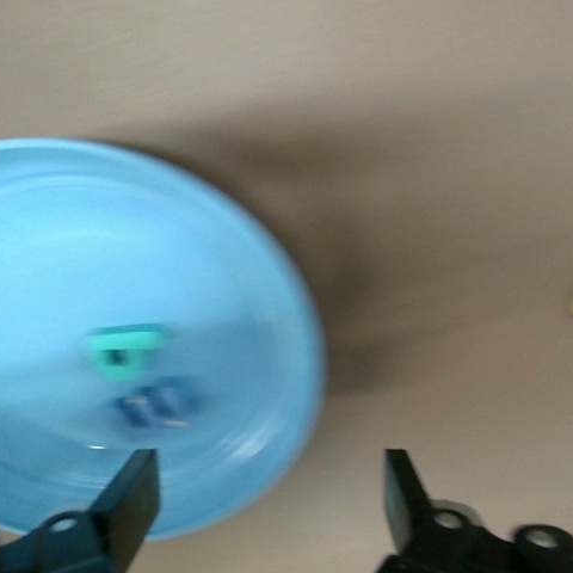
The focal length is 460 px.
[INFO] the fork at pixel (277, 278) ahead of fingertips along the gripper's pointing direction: not in the image
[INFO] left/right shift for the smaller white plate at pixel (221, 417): not in this picture
